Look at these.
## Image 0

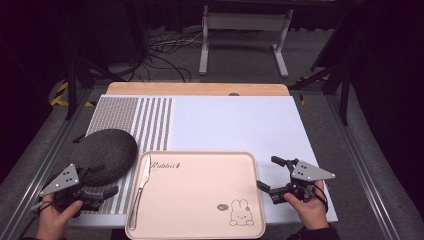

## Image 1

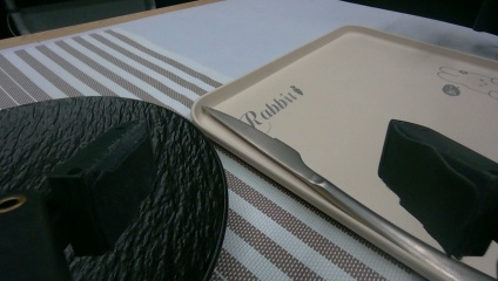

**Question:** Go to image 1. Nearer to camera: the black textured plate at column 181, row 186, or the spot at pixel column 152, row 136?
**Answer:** the black textured plate at column 181, row 186

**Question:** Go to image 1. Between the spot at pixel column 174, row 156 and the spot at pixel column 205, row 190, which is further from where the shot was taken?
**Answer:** the spot at pixel column 174, row 156

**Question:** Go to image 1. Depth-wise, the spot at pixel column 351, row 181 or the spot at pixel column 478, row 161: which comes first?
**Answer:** the spot at pixel column 478, row 161

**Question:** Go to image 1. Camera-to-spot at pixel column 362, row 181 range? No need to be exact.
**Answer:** 7 inches

